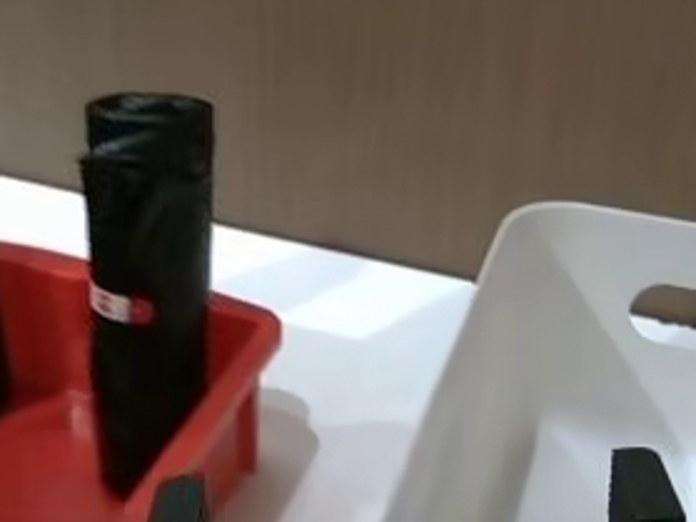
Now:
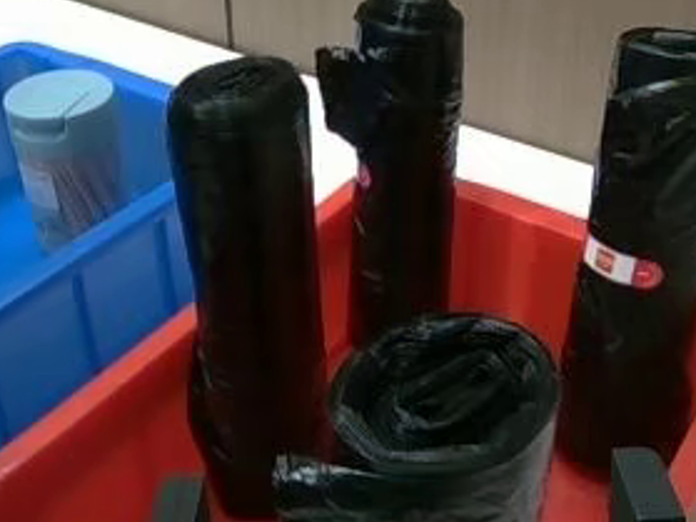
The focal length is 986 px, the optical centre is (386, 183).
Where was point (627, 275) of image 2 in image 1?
[124, 314]
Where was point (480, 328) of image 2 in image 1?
out of view
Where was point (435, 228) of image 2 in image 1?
out of view
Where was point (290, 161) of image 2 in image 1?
out of view
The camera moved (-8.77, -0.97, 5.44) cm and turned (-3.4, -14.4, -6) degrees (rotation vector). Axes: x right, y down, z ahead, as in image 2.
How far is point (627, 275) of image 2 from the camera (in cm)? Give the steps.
Match in image 1: (124, 314)
Lens distortion: small
Without the rotation = (124, 314) rotated by (3.4, 14.4, 6) degrees = (369, 237)
Parallax in x = 369 - 627 = -258 px
Pixels from centre = 369 - 386 = -17 px
Depth = (focal length * move right - pixels from centre * move ahead) / parallax = (986 * (-8.77) - (-17) * 5.44) / (-258) = (-8647.22 - (-92.48)) / (-258) = -8554.74 / (-258) = 33.2 cm
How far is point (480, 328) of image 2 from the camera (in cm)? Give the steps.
Match in image 1: out of view, so can't triangulate
Depth ~ 19.8 cm
